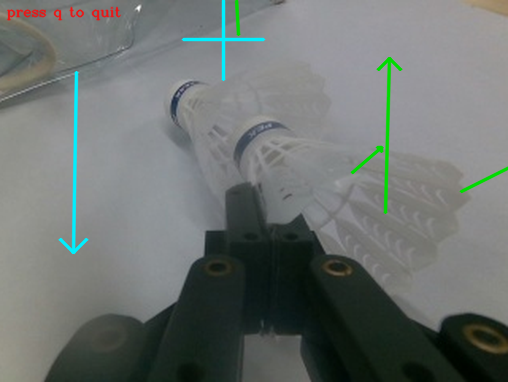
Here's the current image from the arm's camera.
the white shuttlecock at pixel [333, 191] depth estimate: 4.7 inches
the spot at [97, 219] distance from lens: 5.9 inches
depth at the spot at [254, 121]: 5.3 inches
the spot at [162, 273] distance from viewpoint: 5.3 inches
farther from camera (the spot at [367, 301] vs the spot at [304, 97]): the spot at [304, 97]
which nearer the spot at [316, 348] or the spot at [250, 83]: the spot at [316, 348]
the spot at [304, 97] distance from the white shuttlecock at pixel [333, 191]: 2.3 inches
